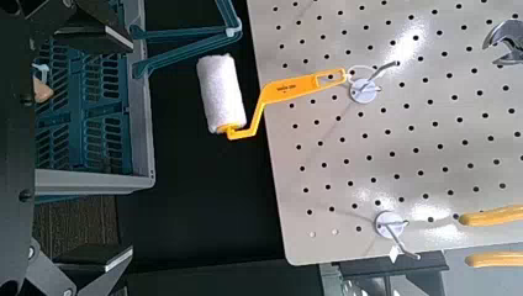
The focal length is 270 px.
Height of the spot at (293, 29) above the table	0.8 inches
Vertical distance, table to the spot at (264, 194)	0.0 inches
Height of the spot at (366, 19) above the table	0.9 inches
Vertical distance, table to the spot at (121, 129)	5.2 inches
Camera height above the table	15.1 inches
